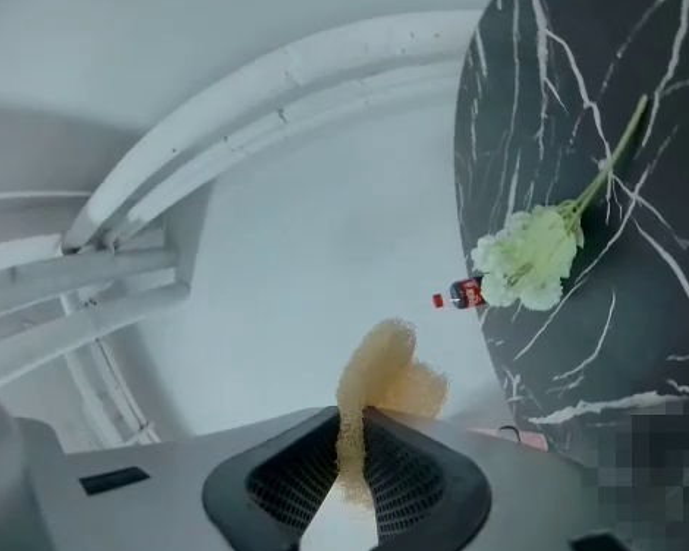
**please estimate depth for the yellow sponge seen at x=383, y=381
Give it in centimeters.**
10.9 centimeters.

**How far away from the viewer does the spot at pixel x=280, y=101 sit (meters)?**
The depth is 0.419 meters.

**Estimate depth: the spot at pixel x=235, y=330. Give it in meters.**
Close to 1.019 meters.

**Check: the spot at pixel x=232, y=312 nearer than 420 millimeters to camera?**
No

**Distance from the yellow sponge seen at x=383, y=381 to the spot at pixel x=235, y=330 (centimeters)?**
My estimate is 109.2 centimeters.

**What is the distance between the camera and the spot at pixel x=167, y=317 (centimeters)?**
About 111.7 centimeters.

